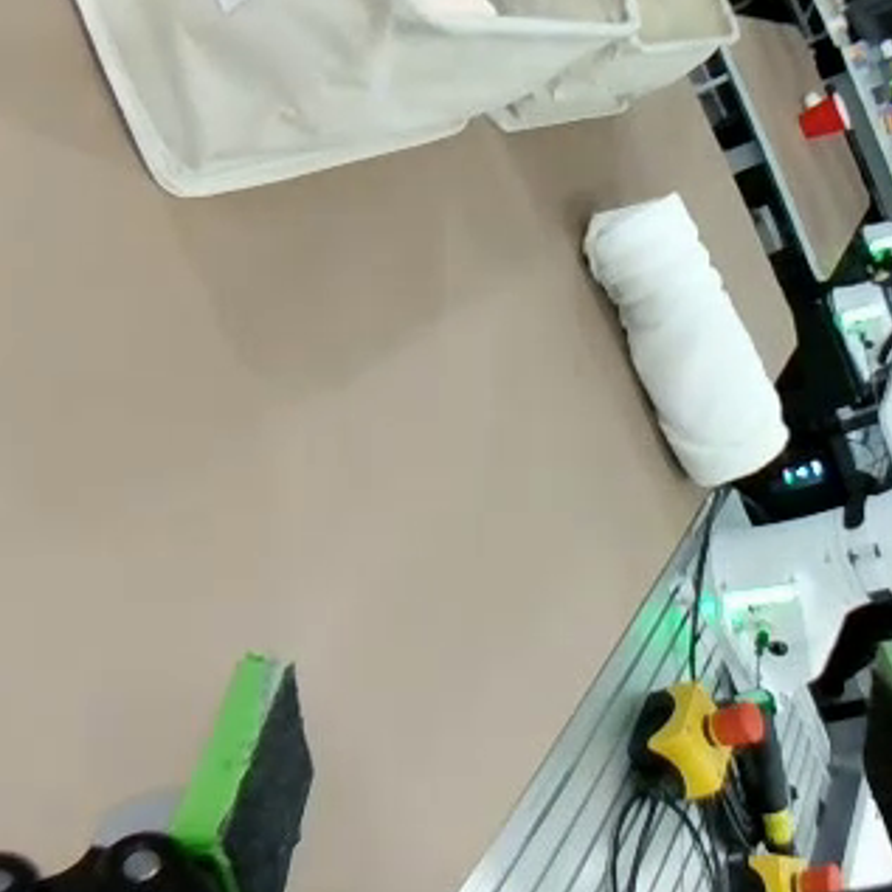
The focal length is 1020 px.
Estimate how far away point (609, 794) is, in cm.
78.4
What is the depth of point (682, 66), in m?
0.795
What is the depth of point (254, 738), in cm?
11.5
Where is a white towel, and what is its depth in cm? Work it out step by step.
Position in the image: (696, 355)
Endpoints: (624, 208), (747, 471)
Apparent span = √((747 - 624)² + (471 - 208)²) = 290 px
Actual span ≈ 20.6 cm
Distance = focal length · actual span / apparent span = 1020 · 20.6 / 290 = 72.5 cm
